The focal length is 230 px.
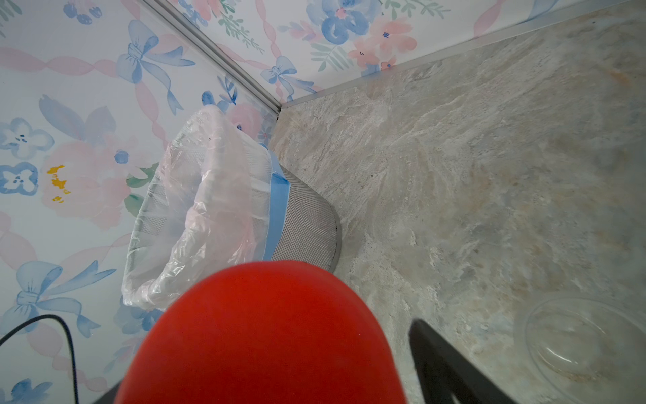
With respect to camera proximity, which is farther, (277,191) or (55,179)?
(55,179)

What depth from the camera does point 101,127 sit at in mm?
518

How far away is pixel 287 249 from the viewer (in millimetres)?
331

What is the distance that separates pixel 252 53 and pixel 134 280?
0.604 metres

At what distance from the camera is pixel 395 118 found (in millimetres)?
453

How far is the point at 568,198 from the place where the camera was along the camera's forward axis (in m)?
0.256

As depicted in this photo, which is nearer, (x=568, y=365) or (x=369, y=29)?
(x=568, y=365)

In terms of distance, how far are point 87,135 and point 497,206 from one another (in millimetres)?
780

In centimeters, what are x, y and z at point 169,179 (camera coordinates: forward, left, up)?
(40.9, 25.1, 3.9)

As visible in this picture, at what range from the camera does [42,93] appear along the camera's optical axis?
452 mm

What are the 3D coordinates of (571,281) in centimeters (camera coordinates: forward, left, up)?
(23.5, -27.3, -7.7)

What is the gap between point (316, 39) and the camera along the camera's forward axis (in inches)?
21.05

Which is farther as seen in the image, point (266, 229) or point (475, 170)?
point (475, 170)

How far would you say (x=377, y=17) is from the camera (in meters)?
0.443

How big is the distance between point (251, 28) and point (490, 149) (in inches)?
22.79

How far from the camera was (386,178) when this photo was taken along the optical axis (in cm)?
42.2

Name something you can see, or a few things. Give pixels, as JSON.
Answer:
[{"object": "empty clear jar", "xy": [587, 343]}, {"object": "grey mesh bin", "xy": [308, 224]}]

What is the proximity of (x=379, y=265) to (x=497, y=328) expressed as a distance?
0.159m
